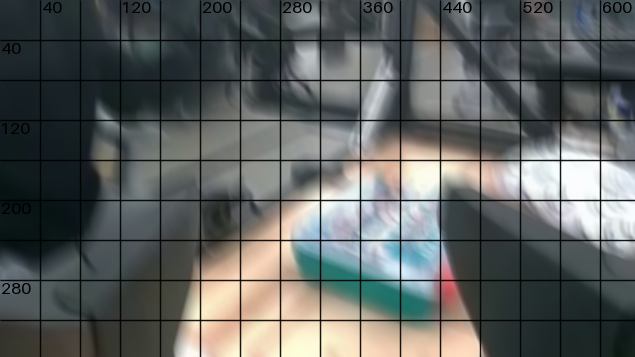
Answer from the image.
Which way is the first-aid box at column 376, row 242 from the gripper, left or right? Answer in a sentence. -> To line up with the first-aid box at column 376, row 242, the gripper must shift right.
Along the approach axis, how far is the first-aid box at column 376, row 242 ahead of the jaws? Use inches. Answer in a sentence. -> Depth-wise, along the approach, the first-aid box at column 376, row 242 lies in front of the fingers by 10.2 in.
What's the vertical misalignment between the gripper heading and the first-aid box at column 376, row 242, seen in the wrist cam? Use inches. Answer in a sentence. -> Aligning the fingers with the first-aid box at column 376, row 242, as seen in the wrist camera, takes a vertical move of 7.4 in down.
